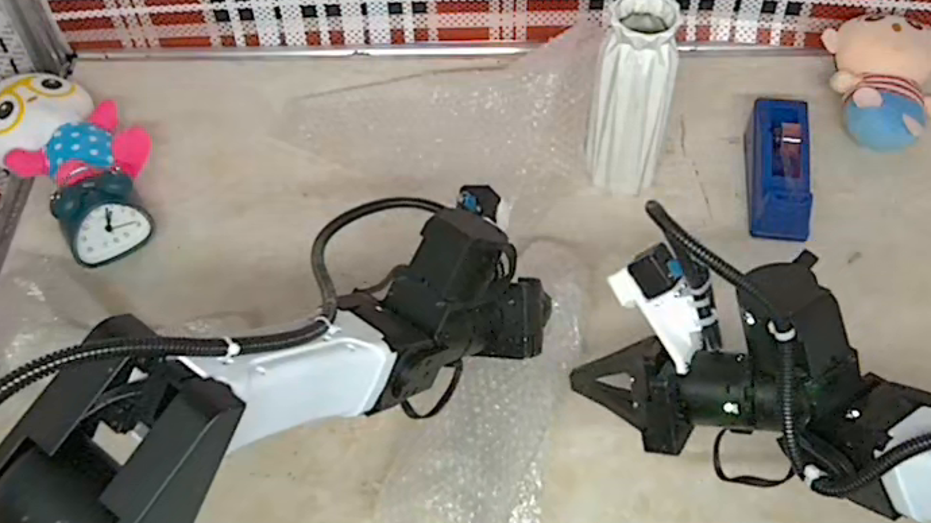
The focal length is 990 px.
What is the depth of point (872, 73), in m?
1.141
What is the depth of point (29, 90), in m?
1.102
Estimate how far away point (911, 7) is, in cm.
123.0
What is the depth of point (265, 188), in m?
1.110
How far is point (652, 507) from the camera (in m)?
0.882
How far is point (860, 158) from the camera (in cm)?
112.6
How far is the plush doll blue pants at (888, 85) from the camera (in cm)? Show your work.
Actual span ≈ 16.3 cm
Edge pixels: (888, 16), (888, 154)
Span in the image = 154 - 16 = 138 px
Distance = focal length * actual span / span in the image = 990 * 16.3 / 138 = 116.9 cm
